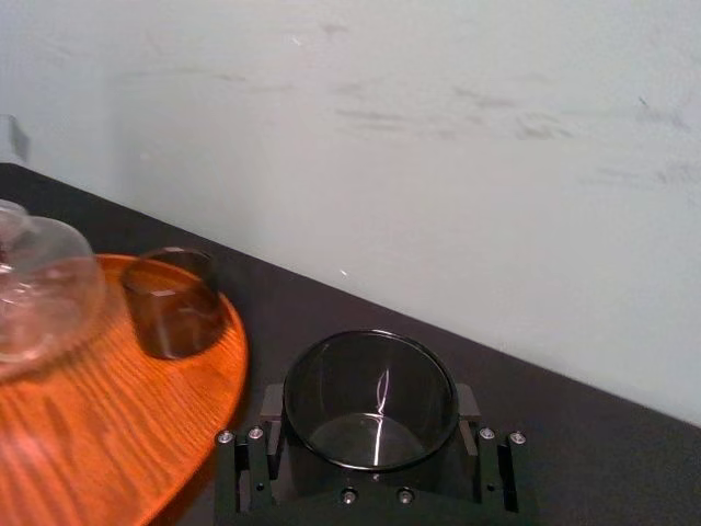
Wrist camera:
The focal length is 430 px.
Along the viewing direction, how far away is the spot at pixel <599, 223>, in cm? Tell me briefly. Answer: Measured from the camera, the spot at pixel <599, 223> is 28.9 centimeters away.
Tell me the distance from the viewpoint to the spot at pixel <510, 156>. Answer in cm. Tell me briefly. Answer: Relative to the camera, the spot at pixel <510, 156> sits at a depth of 30.2 centimeters.
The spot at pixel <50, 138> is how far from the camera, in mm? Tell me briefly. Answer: Measured from the camera, the spot at pixel <50, 138> is 651 millimeters away.
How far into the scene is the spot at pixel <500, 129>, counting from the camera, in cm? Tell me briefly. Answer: The range from the camera to the spot at pixel <500, 129> is 29.9 centimeters.
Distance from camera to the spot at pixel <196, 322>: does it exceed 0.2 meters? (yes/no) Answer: yes
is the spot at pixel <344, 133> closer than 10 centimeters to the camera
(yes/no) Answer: no
